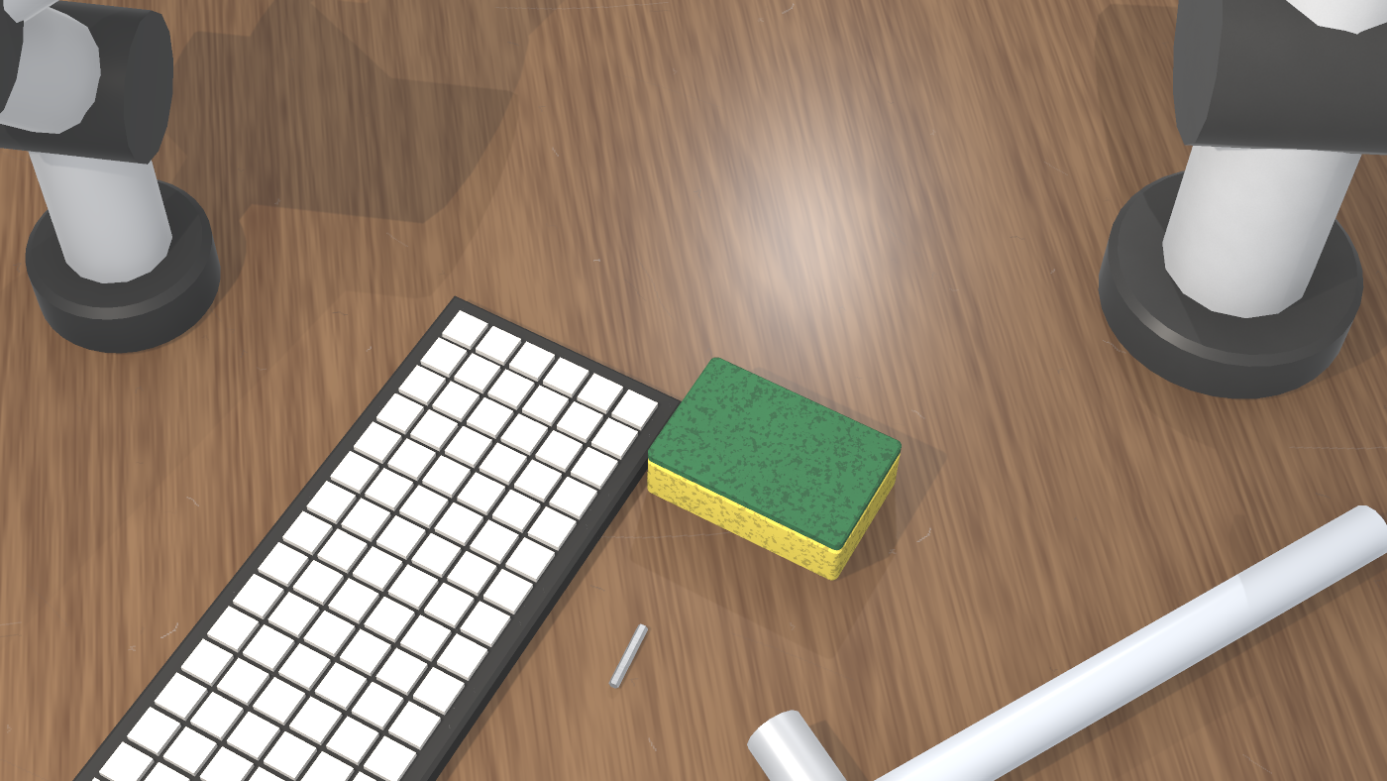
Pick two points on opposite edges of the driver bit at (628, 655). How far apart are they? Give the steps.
Physical size ≈ 3.2 cm
Endpoints: (612, 687), (643, 626)
Apparent size = √((643 − 612)² + (687 − 626)²) = 68 px
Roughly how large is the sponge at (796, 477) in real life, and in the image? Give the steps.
Physical size ≈ 10.4 cm
Endpoints: (671, 416), (874, 515)
Apparent size = √((874 − 671)² + (515 − 416)²) = 226 px
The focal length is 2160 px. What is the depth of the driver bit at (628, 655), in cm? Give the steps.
Distance from the camera = focal length × physical size / apparent size = 2160 × 3.2 / 68 = 101.6 cm
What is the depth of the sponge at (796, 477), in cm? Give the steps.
Distance from the camera = focal length × physical size / apparent size = 2160 × 10.4 / 226 = 99.4 cm
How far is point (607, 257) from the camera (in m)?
1.099
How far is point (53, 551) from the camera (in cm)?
99.1
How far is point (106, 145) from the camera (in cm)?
94.1
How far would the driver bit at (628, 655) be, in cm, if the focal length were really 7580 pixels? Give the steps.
Distance from the camera = focal length × physical size / apparent size = 7580 × 3.2 / 68 = 356.7 cm
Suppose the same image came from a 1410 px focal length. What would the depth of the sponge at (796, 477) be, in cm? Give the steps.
Distance from the camera = focal length × physical size / apparent size = 1410 × 10.4 / 226 = 64.9 cm
